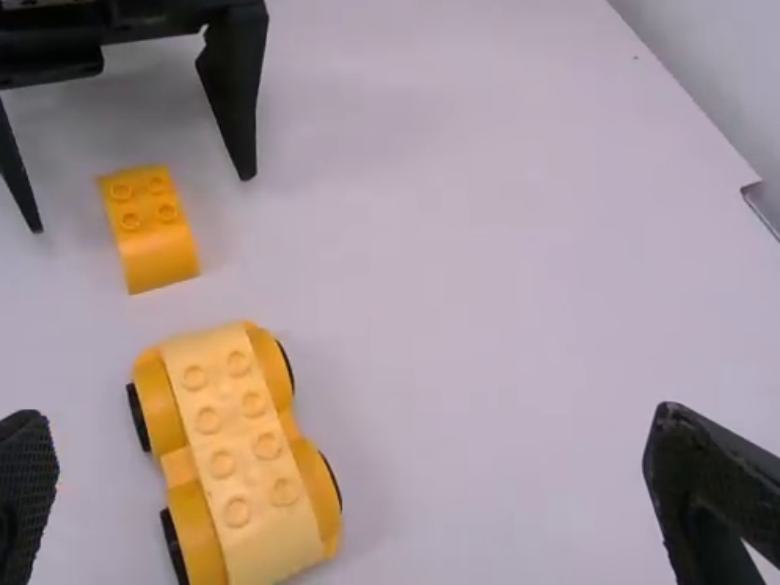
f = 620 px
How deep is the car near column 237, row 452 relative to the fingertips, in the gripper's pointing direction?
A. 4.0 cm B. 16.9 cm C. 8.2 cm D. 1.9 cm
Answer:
C
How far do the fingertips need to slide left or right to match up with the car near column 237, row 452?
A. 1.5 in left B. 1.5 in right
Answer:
A
